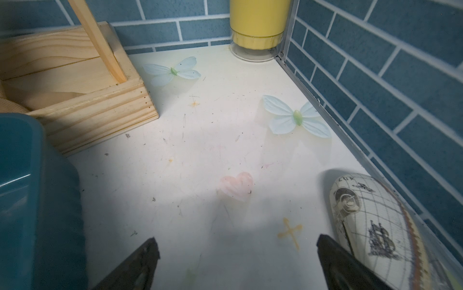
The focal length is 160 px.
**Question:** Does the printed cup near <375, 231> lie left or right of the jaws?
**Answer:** Right.

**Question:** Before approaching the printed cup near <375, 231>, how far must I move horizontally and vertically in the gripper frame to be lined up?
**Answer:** 109 mm right and 20 mm down.

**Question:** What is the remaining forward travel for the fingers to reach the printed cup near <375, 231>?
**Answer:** 25 mm forward.

